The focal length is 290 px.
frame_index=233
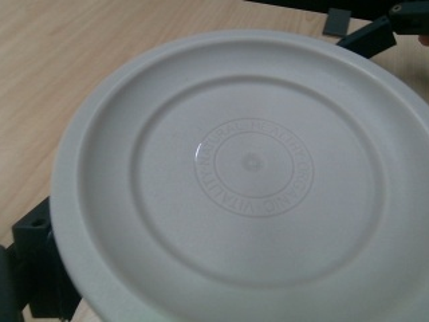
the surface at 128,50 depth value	25.4cm.
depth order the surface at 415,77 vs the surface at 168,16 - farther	The surface at 168,16.
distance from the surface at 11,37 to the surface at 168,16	15.0cm.
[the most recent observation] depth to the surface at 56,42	26.6cm.
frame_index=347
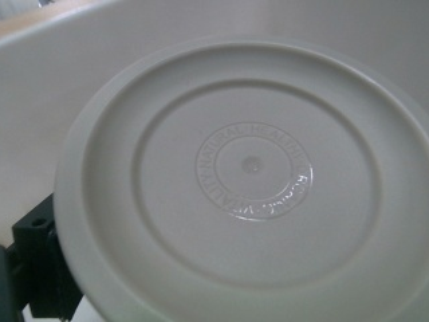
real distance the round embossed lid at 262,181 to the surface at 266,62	4.0cm.
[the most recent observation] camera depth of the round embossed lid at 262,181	7.7cm.
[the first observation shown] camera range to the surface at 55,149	19.2cm.
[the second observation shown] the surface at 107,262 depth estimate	6.0cm.
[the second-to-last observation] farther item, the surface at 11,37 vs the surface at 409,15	The surface at 11,37.
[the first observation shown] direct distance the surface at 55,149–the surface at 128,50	11.3cm.
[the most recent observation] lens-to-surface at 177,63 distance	8.8cm.
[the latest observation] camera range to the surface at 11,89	10.6cm.
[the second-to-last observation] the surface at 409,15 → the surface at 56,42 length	28.1cm.
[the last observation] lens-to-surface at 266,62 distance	9.2cm.
